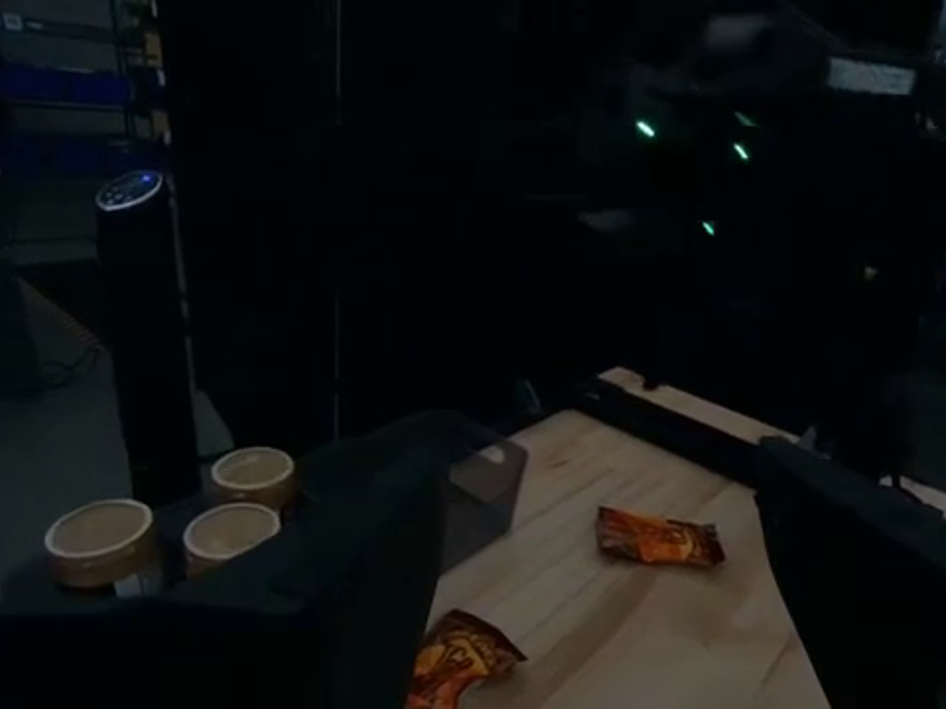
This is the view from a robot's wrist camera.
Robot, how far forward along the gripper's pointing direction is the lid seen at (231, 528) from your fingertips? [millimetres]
259 millimetres

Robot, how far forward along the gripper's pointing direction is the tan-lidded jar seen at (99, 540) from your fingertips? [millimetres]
235 millimetres

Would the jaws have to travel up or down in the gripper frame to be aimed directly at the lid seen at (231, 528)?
down

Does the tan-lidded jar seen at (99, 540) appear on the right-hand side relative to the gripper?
no

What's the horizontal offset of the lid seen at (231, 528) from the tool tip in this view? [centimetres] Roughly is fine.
22 centimetres to the left

